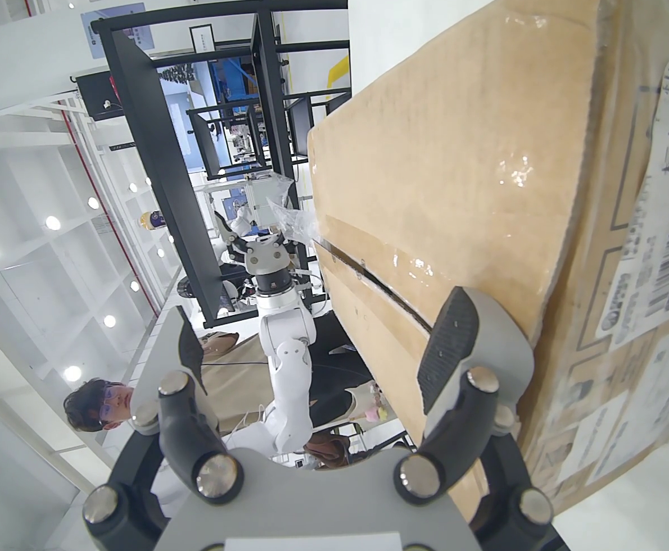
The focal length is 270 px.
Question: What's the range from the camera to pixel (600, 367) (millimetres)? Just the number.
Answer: 89

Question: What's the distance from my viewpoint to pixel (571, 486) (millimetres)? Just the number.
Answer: 129

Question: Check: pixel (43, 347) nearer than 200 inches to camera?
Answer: yes

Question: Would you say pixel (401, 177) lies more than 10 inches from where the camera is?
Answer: no

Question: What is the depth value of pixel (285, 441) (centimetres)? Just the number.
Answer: 52.6

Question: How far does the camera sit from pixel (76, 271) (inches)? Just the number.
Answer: 142.0

